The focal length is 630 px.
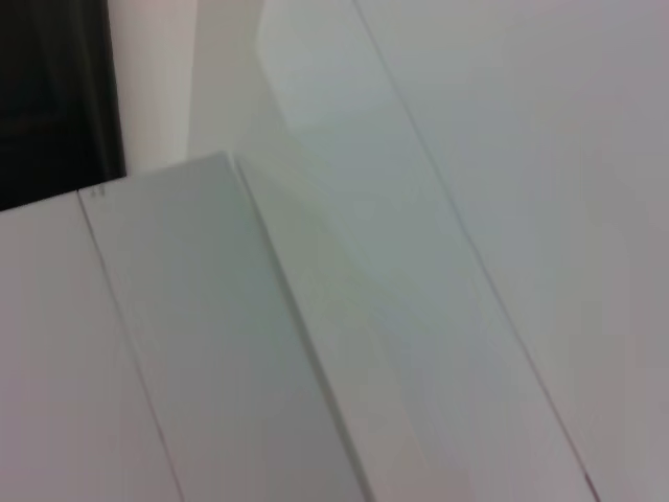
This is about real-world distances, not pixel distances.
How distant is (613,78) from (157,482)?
111.3 centimetres

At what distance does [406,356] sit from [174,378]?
0.619 meters

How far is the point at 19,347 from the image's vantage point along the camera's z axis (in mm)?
1253

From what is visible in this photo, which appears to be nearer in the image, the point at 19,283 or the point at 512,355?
the point at 512,355

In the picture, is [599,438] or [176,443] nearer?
[599,438]

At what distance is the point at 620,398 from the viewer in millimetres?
549

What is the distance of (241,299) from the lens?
53.11 inches

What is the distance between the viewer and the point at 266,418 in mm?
1300

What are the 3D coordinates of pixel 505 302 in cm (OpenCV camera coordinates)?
(16.5, 5.0, 63.8)

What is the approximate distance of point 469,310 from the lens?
2.279ft

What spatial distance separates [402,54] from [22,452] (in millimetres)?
1046

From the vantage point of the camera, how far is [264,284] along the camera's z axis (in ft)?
4.471

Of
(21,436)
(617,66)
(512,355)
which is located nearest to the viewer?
(617,66)

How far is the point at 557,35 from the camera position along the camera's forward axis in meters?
0.486

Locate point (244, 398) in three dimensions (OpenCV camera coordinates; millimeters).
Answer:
(-200, 300, 1303)

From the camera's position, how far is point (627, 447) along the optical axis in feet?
1.840

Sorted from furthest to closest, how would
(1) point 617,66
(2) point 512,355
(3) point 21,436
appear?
(3) point 21,436 > (2) point 512,355 > (1) point 617,66

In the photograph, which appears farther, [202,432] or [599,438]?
[202,432]

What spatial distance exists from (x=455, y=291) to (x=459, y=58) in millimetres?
254

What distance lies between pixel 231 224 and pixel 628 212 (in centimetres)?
101.0

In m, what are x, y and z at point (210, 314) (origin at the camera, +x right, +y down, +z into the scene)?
(-0.275, 0.129, 1.332)

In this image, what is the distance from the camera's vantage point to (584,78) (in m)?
0.477

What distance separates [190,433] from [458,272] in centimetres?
79.7
